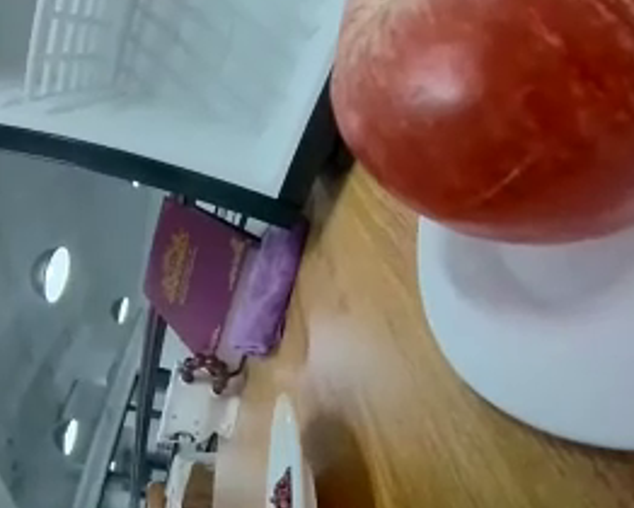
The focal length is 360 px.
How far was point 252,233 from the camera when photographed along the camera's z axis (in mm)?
417

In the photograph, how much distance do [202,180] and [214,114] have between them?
0.623 feet

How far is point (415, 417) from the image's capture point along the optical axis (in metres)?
0.120

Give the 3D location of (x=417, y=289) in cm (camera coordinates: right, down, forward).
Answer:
(4.3, 1.4, 15.5)

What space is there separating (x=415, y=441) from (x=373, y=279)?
9.7cm

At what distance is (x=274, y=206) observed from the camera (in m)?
0.285

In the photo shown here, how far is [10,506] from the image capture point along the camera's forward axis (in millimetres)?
2070

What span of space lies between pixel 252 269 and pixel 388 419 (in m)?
0.267

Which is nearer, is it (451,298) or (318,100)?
(451,298)

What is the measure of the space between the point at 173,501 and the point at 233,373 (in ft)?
3.182

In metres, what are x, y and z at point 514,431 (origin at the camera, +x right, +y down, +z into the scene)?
(0.052, 0.043, 0.080)

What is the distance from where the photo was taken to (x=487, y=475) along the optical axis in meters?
0.081

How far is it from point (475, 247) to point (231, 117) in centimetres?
38.3

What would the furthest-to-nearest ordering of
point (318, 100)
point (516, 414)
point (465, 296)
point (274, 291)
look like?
point (274, 291) > point (318, 100) > point (465, 296) > point (516, 414)

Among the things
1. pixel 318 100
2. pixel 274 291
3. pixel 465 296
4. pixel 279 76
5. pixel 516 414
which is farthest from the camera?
pixel 279 76

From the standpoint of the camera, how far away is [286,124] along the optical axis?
275 mm

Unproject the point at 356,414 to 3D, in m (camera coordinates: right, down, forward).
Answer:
(0.019, 0.074, 0.159)

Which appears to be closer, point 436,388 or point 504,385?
point 504,385

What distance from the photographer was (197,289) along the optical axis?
18.19 inches

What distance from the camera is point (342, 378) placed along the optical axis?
18.7 cm

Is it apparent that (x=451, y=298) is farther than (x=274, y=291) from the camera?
No

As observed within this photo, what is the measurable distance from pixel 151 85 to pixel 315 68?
0.253m

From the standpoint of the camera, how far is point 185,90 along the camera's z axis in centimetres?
42.3
